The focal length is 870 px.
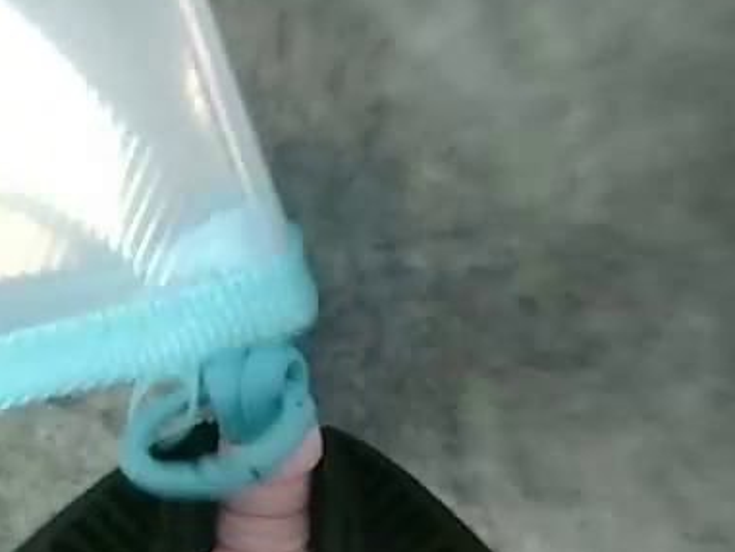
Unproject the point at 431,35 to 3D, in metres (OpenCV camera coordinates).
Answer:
(0.009, -0.033, 0.122)

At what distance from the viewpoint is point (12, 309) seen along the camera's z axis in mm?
128

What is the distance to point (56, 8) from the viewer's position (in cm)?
11.3

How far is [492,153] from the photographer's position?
128 millimetres

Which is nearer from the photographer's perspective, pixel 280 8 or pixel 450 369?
pixel 280 8

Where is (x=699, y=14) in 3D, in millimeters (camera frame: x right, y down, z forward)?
(45, -35, 123)

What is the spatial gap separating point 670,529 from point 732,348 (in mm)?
35

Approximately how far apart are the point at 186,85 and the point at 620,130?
6.2 cm

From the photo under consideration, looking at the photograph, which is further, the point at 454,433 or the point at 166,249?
the point at 454,433

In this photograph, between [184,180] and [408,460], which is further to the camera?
[408,460]

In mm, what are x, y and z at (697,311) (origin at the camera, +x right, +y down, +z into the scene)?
(51, 6, 139)

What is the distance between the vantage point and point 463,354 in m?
0.14

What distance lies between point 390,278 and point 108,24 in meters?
0.05

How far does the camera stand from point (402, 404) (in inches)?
5.62

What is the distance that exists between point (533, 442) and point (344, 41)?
0.07m

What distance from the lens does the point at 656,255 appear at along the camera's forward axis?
0.14 meters

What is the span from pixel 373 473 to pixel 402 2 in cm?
6.4

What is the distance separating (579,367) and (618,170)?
32 mm

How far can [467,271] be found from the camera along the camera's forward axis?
0.14 m

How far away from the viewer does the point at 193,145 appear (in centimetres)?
12.1

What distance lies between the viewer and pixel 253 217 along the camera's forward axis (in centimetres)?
12.2
